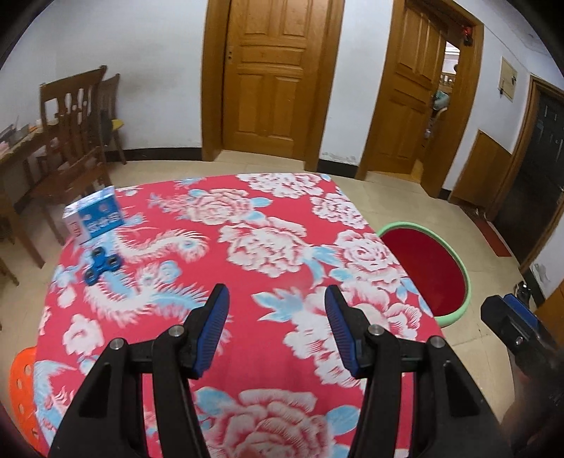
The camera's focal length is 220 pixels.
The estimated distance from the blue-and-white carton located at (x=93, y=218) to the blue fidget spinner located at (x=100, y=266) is 0.095m.
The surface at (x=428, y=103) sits 1.556m from the camera.
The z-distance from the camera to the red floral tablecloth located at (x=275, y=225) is 0.351m.
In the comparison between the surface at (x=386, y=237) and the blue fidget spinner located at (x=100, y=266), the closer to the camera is the blue fidget spinner located at (x=100, y=266).
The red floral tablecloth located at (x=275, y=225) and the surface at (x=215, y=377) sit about 0.243m from each other.
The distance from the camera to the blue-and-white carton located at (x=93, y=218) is 0.265m.
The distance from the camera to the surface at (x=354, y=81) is 1.237m.
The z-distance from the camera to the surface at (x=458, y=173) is 1.616m.
